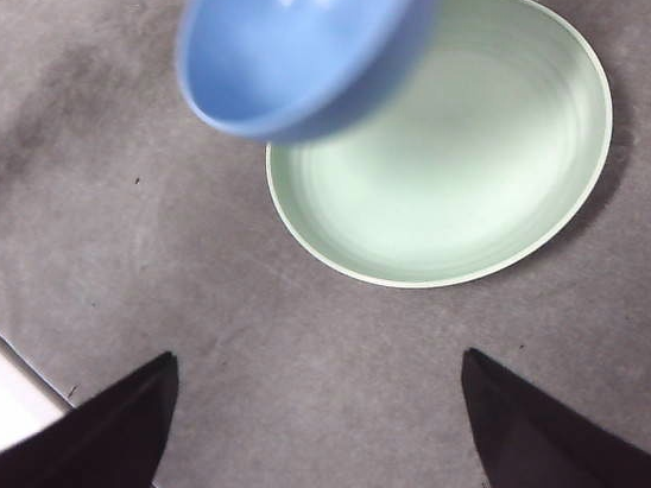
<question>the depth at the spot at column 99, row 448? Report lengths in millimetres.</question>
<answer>87 millimetres</answer>
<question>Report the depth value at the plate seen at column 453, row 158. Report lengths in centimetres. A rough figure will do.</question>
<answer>33 centimetres</answer>
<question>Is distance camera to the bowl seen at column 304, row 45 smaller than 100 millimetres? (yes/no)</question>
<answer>No</answer>
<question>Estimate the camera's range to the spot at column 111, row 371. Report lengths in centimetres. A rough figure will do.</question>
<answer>36 centimetres</answer>
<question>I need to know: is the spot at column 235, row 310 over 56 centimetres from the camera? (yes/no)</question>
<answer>No</answer>
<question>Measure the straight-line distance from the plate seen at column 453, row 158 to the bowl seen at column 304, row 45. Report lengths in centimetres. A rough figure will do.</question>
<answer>11 centimetres</answer>
